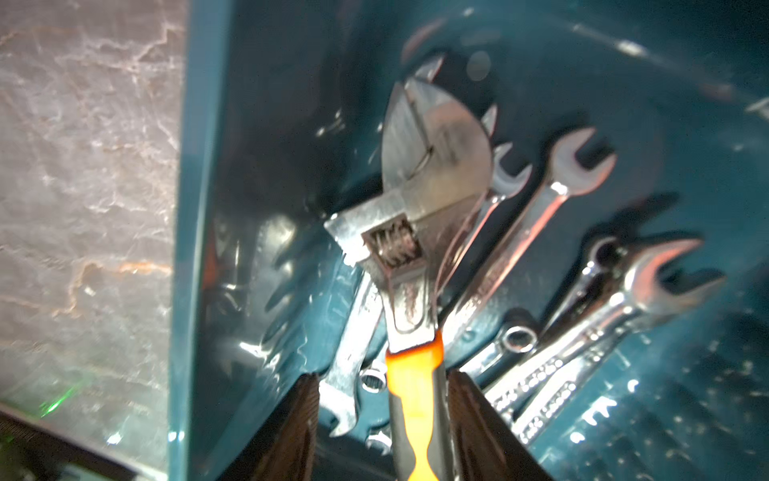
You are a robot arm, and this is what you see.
- The gripper needs to line up with the broad open-end wrench near [567, 181]; what side-to-side move does that take?
- right by 6.2 cm
- In the wrist image, what vertical offset does the broad open-end wrench near [567, 181] have from the end effector's pointing axis?
- up by 6.3 cm
- How far in front of the tool tip does the broad open-end wrench near [567, 181] sit along the gripper's axis, ignoring sideways offset?
- 2.6 cm
